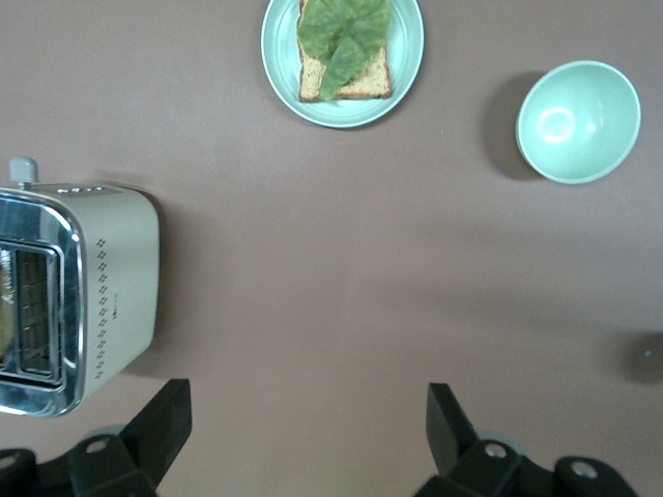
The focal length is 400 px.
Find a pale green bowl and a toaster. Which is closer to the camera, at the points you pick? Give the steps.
Pale green bowl: at (577, 121), depth ≈ 49.7 cm
Toaster: at (78, 295), depth ≈ 41.5 cm
Depths: 41.5 < 49.7
Closer: toaster
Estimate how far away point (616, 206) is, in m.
0.525
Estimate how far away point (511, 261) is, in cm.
54.9
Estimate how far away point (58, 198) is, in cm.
41.3
